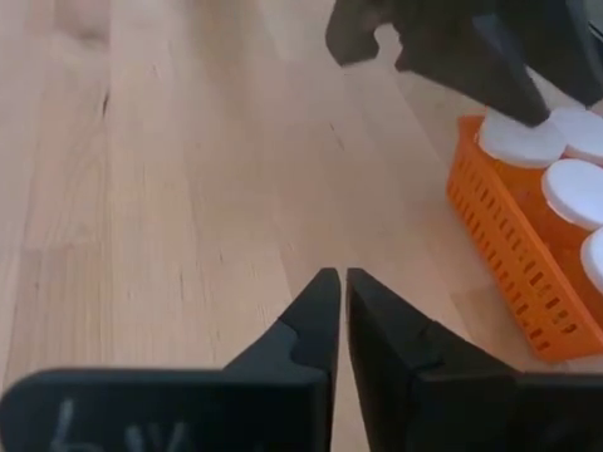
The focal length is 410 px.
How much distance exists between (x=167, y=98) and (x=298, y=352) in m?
0.289

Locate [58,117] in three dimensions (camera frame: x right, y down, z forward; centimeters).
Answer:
(-16.9, -7.6, 28.2)

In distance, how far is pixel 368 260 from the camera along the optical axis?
248 millimetres

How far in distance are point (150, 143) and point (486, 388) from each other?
27.7 centimetres

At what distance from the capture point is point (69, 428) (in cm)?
3.5

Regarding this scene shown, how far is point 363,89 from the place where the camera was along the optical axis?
34.7cm

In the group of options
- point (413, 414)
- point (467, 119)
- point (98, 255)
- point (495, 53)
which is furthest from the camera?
point (467, 119)

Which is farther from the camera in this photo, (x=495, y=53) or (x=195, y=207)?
(x=195, y=207)

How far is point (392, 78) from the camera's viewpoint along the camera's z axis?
1.188 feet

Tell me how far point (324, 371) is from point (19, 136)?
0.966ft

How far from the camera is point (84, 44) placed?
0.332 metres

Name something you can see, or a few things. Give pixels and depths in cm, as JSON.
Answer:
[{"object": "basket", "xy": [505, 271], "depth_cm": 23.9}]

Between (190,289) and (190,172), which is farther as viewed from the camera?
(190,172)

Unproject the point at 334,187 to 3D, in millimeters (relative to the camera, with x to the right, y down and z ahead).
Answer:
(23, -26, 278)

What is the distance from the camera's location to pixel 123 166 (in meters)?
0.265

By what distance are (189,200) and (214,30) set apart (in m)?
0.196

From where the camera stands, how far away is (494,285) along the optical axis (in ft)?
0.819

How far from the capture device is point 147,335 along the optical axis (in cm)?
20.4
